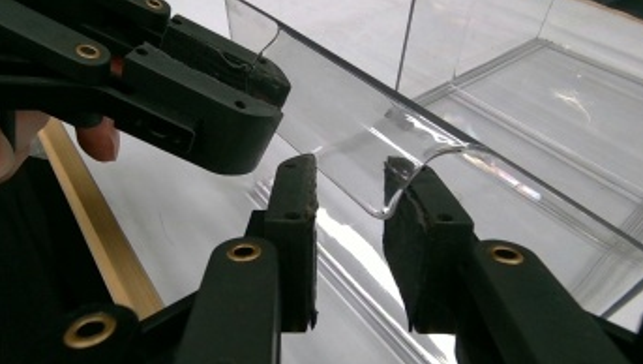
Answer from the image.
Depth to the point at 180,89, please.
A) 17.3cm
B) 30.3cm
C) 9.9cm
C
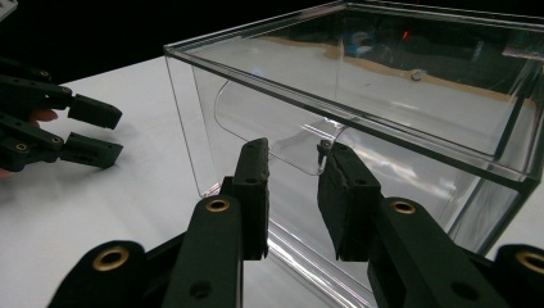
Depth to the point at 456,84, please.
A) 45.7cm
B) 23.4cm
B
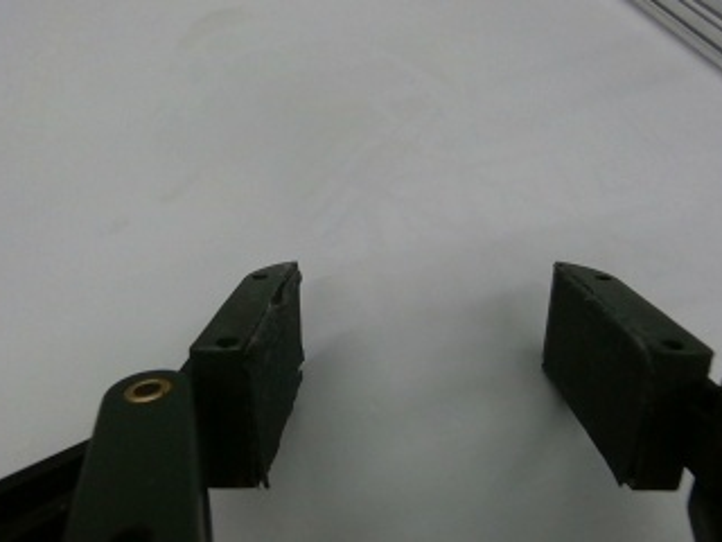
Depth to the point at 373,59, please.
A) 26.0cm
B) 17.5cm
B
